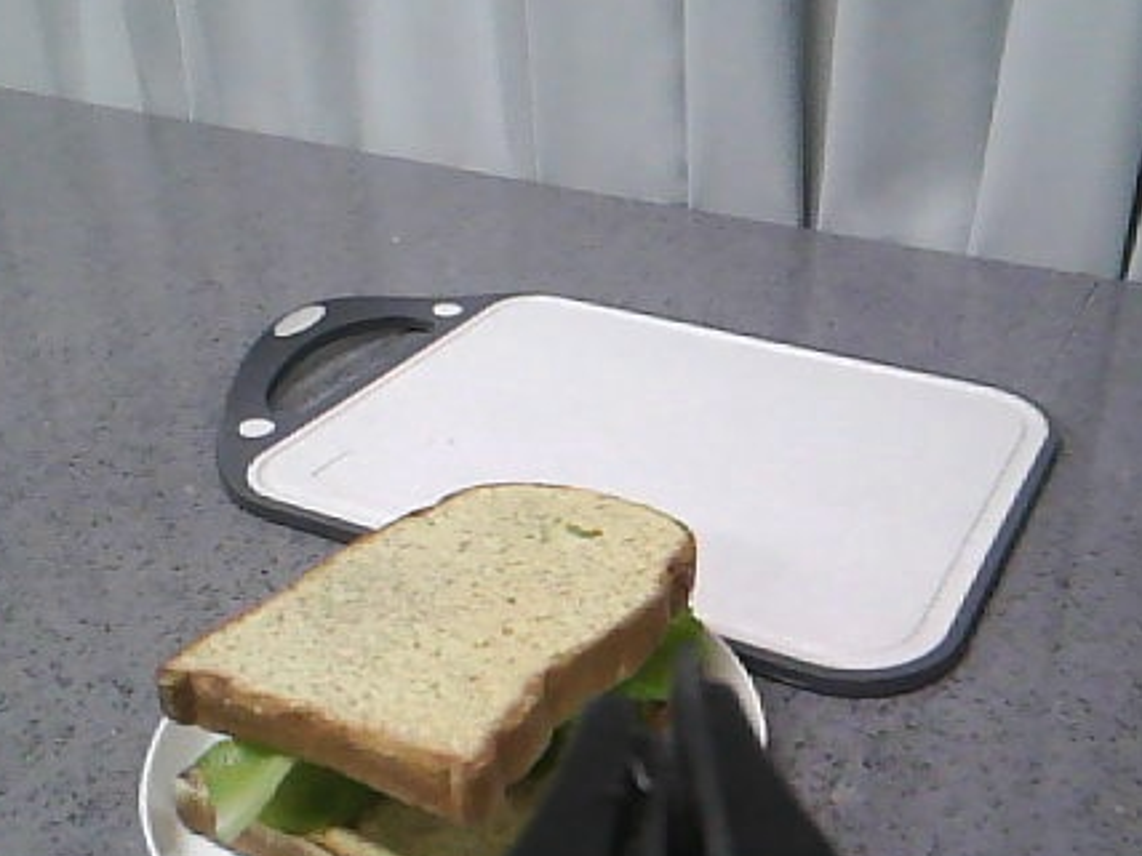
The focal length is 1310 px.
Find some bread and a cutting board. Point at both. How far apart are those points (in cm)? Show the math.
Bread: pixel (422, 662), depth ≈ 35.4 cm
Cutting board: pixel (855, 492), depth ≈ 54.7 cm
Offset in the image plane ≈ 15.3 cm
Depth offset = 54.7 − 35.4 = 19.3 cm
Distance = √(offset in the image plane² + depth offset²) = √(15.3² + 19.3²) = 24.6 cm
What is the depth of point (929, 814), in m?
0.397
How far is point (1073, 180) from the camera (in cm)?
75.6
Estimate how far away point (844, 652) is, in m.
0.454
